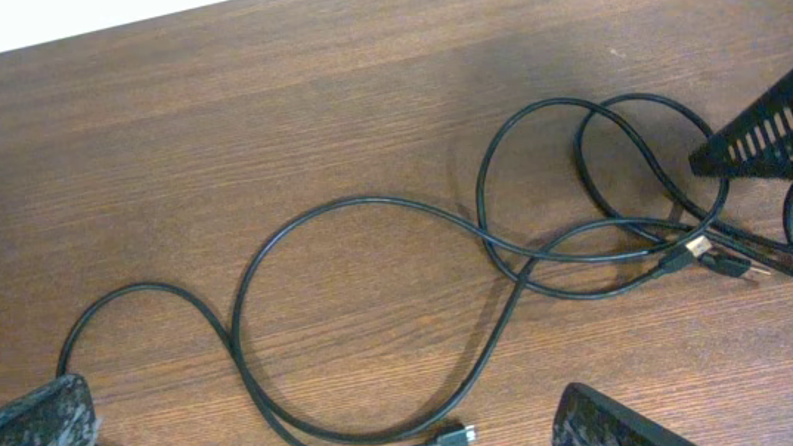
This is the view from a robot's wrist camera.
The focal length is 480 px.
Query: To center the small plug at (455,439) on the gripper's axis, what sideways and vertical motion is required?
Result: 0.079 m to the right, 0.180 m down
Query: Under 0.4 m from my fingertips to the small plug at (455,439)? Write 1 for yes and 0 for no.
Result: 1
